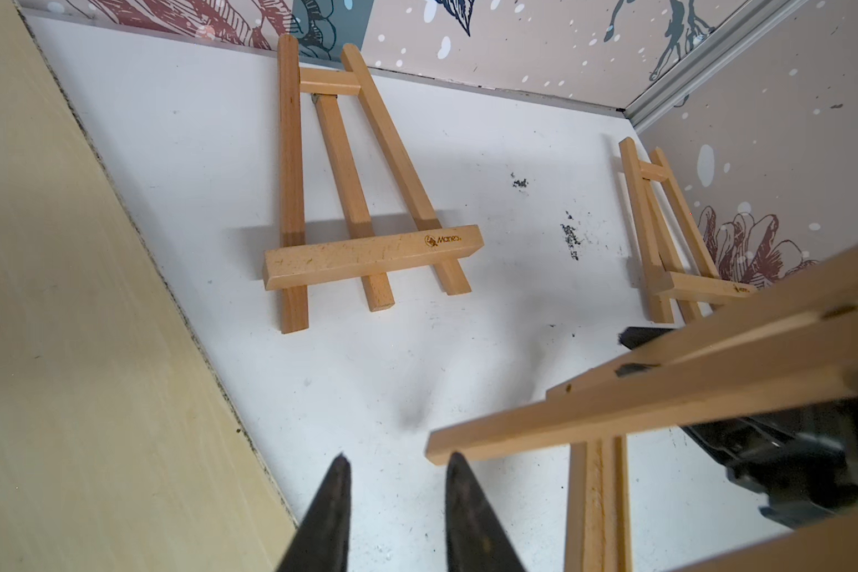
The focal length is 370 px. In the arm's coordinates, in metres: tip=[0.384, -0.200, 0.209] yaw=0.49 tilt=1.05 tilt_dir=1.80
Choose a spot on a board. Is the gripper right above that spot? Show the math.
Board: at (10, 279)
Where the gripper would land: (277, 481)
Error right in the image ≈ -0.168 m
Error up in the image ≈ 0.094 m
Image right, in the arm's axes = (cos(yaw), sin(yaw)) = (cos(0.49), sin(0.49)) = (0.882, 0.471)
Image up, in the arm's axes = (-sin(yaw), cos(yaw)) = (-0.471, 0.882)
Move = error right × image right + error up × image up = -0.168 × (0.882, 0.471) + 0.094 × (-0.471, 0.882) = (-0.192, 0.004) m
Goal = tip + move = (0.384, -0.200) + (-0.192, 0.004) = (0.192, -0.196) m
Length of the move = √((-0.192)² + 0.004²) = 0.192 m
Lined up (within 0.02 m)? 0.192 ≥ 0.02, so no
